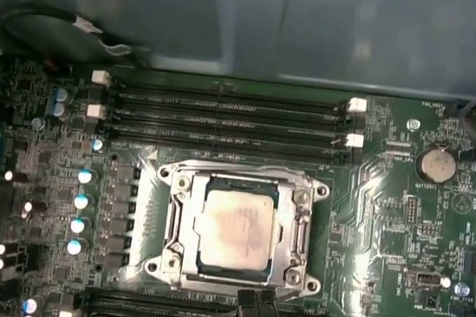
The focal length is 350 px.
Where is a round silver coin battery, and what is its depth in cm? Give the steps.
Position in the image: (436, 164)
Edge pixels: (422, 157), (454, 173)
Size in pixels = sqrt((454 - 422)^2 + (173 - 157)^2) = 36 px
Actual size ≈ 2.1 cm
Distance from the camera = focal length * actual size / size in pixels = 350 * 2.1 / 36 = 20.4 cm
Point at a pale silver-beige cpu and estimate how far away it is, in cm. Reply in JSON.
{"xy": [235, 226], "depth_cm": 19.5}
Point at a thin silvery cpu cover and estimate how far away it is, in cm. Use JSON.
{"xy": [300, 223], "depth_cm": 19.7}
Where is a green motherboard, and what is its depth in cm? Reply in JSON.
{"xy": [394, 213], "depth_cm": 20.3}
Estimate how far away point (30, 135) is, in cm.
20.9
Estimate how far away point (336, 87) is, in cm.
20.7
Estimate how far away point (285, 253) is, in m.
0.195
